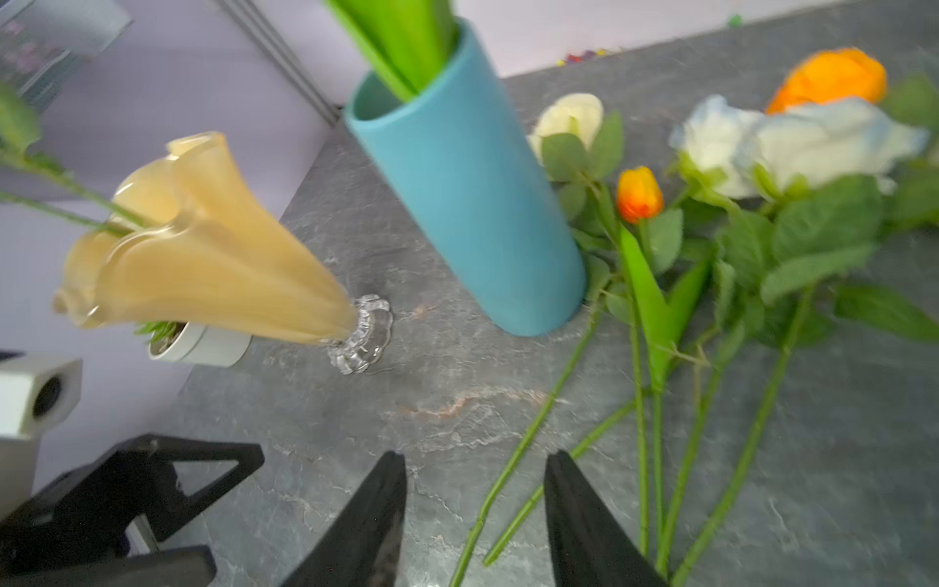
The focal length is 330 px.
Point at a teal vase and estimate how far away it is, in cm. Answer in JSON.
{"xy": [472, 213], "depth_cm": 17.3}
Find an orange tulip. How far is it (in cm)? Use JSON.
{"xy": [639, 196], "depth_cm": 26.5}
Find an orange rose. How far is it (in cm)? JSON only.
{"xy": [828, 76], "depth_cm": 23.5}
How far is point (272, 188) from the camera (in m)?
0.651
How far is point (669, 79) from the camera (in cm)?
35.7
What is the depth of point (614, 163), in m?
0.285
